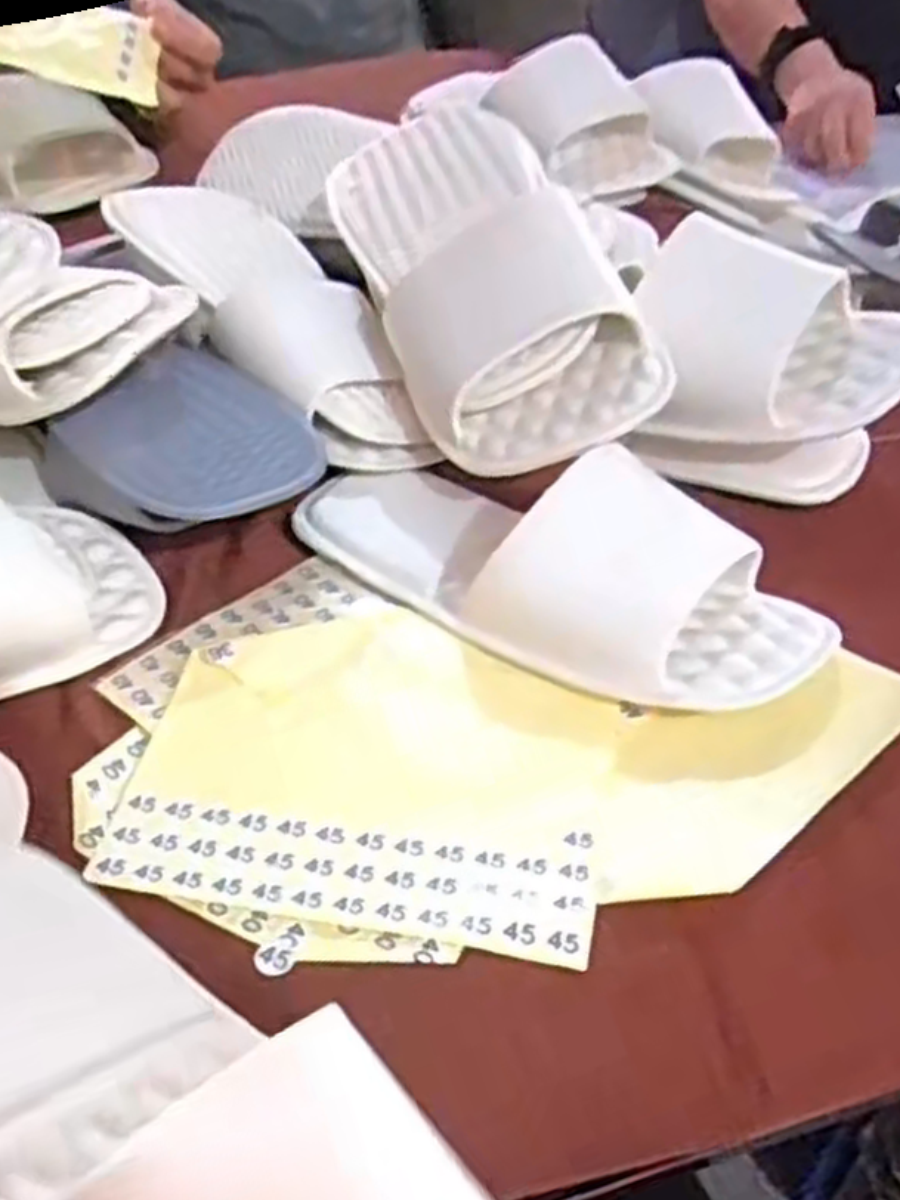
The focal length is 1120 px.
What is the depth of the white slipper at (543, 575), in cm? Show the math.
Opposite edges: (343, 477), (768, 701)
True span across the line of sight ≈ 19.4 cm
Span in the image = √((768 − 343)² + (701 − 477)²) = 480 px
Depth = focal length × true span / span in the image = 1120 × 19.4 / 480 = 45.3 cm
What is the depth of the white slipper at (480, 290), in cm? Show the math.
Opposite edges: (391, 130), (585, 452)
True span across the line of sight ≈ 18.1 cm
Span in the image = √((585 − 391)² + (452 − 130)²) = 376 px
Depth = focal length × true span / span in the image = 1120 × 18.1 / 376 = 53.9 cm
